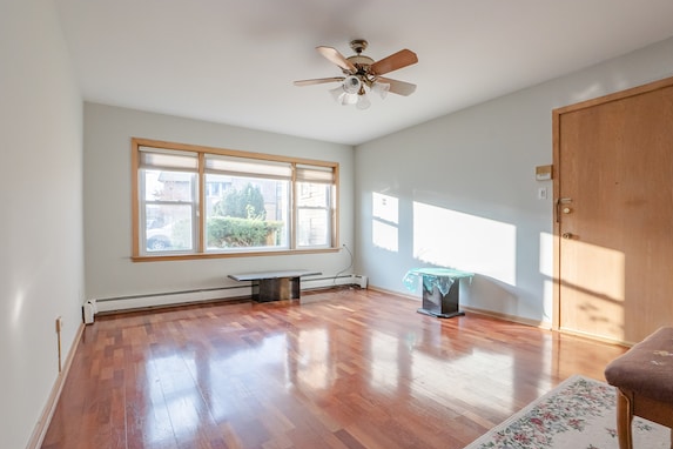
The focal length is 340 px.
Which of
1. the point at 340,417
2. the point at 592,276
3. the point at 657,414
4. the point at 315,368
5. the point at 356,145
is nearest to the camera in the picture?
the point at 657,414

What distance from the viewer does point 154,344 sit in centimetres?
303

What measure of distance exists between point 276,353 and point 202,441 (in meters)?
1.20

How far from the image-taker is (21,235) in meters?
1.63

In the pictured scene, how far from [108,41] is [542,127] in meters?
4.03

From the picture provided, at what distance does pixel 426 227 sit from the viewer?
4.74 metres

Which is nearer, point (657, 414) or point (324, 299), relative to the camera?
point (657, 414)

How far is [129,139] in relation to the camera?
429cm

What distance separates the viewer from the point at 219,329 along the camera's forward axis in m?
3.50

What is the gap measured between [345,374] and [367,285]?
3.48 m

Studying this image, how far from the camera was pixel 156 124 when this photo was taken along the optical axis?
14.6 feet

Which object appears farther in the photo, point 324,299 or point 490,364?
point 324,299

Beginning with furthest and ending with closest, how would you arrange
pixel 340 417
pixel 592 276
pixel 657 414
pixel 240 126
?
pixel 240 126, pixel 592 276, pixel 340 417, pixel 657 414

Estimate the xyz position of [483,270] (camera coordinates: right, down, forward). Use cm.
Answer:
(177, 56, 401)

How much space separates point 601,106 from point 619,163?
56 centimetres

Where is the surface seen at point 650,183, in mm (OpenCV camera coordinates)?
(2608, -333, 2764)

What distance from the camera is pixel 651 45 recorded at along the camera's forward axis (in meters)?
2.75

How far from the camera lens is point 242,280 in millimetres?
4626

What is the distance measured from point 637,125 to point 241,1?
129 inches

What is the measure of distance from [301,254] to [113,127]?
3.04 metres

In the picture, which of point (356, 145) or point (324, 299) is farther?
point (356, 145)

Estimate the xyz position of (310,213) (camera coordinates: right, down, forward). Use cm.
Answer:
(-44, -18, 580)

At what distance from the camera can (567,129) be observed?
130 inches
